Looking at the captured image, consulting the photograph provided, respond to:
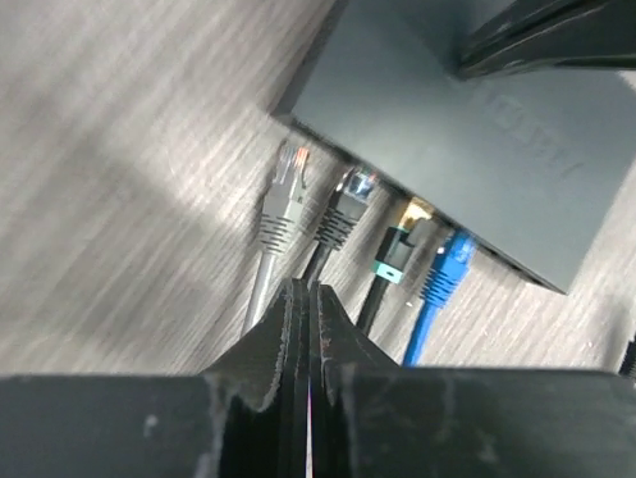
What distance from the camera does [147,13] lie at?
176 millimetres

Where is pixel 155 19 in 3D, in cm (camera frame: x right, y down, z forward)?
(-5.8, -7.8, 17.8)

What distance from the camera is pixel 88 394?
0.034 meters

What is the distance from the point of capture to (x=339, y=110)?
18.2cm

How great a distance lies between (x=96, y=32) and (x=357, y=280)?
0.140m

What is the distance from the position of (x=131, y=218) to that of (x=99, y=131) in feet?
0.108

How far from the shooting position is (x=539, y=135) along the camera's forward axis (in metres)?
0.216

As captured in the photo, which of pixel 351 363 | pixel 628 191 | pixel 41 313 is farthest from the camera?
pixel 628 191

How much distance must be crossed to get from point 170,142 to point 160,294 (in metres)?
0.058

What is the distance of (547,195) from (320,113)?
11.3cm

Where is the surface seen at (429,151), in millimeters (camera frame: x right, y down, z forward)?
(44, -34, 197)

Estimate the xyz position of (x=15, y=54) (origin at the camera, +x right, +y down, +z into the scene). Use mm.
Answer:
(-100, -61, 164)

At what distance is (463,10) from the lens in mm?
193

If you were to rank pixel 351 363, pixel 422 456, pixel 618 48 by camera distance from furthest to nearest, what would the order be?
pixel 618 48, pixel 351 363, pixel 422 456

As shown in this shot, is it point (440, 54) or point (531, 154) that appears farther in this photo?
point (531, 154)

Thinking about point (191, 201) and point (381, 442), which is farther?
point (191, 201)

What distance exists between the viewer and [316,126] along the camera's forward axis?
17.9cm

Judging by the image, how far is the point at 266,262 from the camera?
7.73 inches

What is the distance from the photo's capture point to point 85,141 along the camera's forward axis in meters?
0.176

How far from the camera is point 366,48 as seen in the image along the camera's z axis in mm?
182

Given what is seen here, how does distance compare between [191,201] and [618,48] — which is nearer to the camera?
[618,48]

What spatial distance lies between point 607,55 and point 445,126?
69 millimetres
